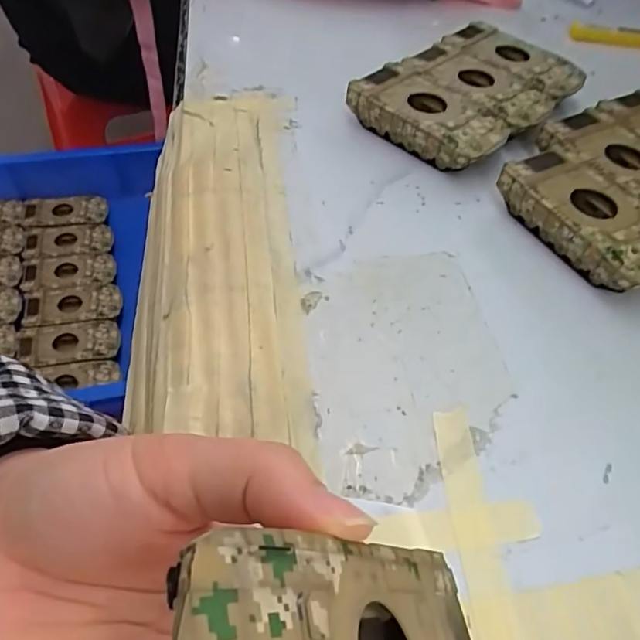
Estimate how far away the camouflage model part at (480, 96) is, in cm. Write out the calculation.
Edge pixels: (347, 104), (585, 76)
Real size ≈ 15.9 cm
Size in pixels = √((585 - 347)² + (104 - 76)²) = 240 px
Focal length ≈ 560 px
Depth = focal length · real size / size in pixels = 560 · 15.9 / 240 = 37.1 cm
